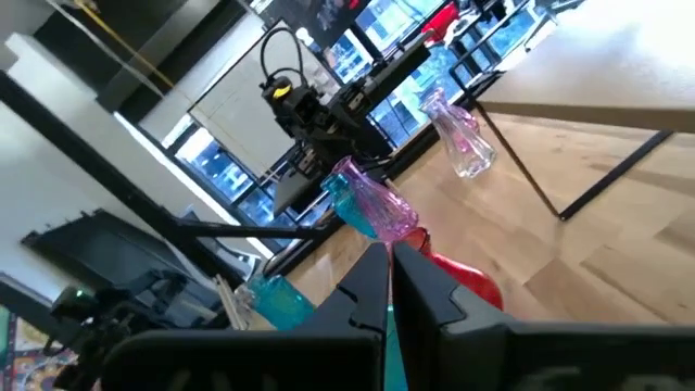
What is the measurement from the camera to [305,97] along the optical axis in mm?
591

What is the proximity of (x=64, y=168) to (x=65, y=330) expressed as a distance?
339.5cm

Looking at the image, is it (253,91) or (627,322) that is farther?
(253,91)

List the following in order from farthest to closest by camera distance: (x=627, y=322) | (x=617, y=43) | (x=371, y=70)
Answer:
(x=371, y=70) → (x=627, y=322) → (x=617, y=43)

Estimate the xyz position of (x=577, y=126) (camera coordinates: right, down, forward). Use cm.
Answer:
(27.1, -8.6, 42.9)

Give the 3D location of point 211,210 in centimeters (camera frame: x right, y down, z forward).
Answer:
(-148.7, 13.8, 362.0)

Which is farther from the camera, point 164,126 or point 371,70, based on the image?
point 164,126

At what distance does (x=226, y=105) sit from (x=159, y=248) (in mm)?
1516

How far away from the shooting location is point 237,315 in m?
0.739

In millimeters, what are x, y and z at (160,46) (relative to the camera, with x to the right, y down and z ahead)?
(-1850, -1422, 3306)

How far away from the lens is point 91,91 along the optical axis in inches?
131.71

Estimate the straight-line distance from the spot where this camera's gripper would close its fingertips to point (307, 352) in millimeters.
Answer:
76

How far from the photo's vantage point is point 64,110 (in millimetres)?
3193

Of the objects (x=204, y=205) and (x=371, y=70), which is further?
(x=204, y=205)

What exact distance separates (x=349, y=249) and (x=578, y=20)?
49.3 centimetres

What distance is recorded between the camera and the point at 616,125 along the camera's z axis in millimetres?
160

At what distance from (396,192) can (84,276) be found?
9.525ft

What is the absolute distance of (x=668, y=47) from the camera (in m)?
0.160

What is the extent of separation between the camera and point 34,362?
1.782 metres

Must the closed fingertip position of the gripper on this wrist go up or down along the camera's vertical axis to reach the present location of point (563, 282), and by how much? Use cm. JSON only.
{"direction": "down", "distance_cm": 5.2}

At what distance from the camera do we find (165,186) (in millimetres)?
3479

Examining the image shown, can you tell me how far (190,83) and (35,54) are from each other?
52.38 inches

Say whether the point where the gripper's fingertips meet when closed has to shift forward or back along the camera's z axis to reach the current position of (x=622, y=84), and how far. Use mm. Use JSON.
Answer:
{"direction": "forward", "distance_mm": 55}

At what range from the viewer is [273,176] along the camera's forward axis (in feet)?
11.339

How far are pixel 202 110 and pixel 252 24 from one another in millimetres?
956

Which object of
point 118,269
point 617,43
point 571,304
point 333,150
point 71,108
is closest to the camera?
point 617,43

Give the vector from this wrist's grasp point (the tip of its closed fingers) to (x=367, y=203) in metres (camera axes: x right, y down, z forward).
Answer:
(0.007, -0.008, 0.428)
